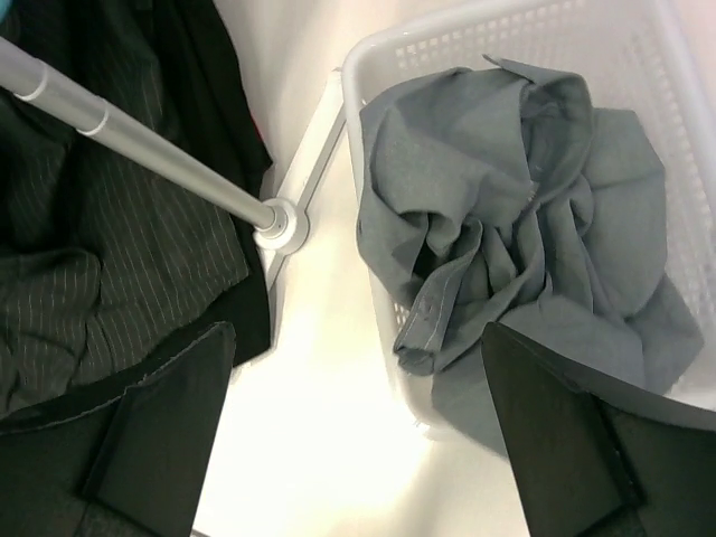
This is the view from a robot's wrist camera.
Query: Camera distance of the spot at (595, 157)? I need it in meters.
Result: 0.357 m.
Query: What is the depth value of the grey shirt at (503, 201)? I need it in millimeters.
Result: It's 311 mm away.
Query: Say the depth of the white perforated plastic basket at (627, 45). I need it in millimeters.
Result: Depth: 368 mm.
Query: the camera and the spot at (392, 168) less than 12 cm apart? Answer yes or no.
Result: no
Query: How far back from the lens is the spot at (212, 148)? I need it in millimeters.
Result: Estimated at 469 mm.
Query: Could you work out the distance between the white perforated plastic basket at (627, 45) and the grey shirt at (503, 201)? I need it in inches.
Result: Roughly 7.8 in.
